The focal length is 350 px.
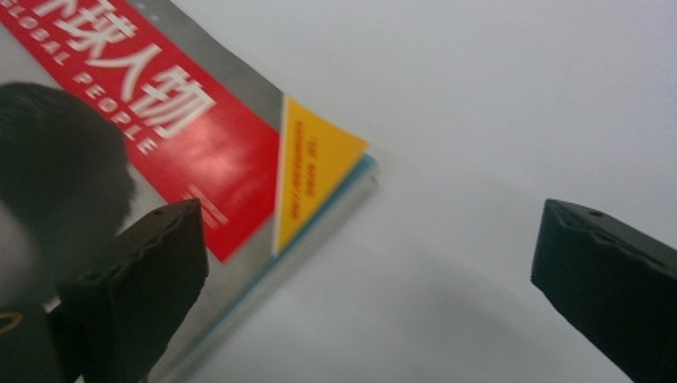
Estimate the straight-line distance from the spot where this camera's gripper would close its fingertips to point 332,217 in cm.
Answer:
2.2

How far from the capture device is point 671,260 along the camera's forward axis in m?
0.061

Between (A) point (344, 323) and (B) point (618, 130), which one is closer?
(A) point (344, 323)

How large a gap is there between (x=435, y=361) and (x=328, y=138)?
0.091 metres

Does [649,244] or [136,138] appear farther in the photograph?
[136,138]

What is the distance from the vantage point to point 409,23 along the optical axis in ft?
0.571

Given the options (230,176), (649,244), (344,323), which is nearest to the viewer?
(649,244)

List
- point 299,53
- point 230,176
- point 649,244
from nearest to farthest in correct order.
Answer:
point 649,244 → point 230,176 → point 299,53

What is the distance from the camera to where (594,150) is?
0.147 meters

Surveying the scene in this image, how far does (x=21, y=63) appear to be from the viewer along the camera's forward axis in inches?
6.24

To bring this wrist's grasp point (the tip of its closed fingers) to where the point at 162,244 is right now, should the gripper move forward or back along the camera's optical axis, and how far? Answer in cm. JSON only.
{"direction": "back", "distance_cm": 4.1}

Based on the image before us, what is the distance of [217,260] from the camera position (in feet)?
0.405

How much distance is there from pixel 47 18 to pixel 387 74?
0.169 meters

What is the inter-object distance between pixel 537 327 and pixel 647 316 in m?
0.062

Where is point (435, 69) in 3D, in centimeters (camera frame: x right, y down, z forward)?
(4.6, -5.8, 16.2)

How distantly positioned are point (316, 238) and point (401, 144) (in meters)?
0.053

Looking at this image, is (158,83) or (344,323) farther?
(158,83)

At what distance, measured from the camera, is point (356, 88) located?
6.15 inches

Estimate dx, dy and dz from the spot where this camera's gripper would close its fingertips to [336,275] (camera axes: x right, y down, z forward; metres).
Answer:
(-0.009, 0.021, 0.010)

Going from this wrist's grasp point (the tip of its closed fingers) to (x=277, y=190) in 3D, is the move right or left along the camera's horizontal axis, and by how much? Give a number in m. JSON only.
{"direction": "left", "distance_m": 0.032}

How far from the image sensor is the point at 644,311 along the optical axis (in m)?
0.062

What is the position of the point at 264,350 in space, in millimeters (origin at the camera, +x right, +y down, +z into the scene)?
(-24, 51, 112)

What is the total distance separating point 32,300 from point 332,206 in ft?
0.342

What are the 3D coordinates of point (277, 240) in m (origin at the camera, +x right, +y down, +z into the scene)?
(-0.022, 0.017, 0.127)

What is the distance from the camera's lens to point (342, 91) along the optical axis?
155mm

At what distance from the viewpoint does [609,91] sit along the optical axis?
0.525 ft

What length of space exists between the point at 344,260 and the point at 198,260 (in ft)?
0.175
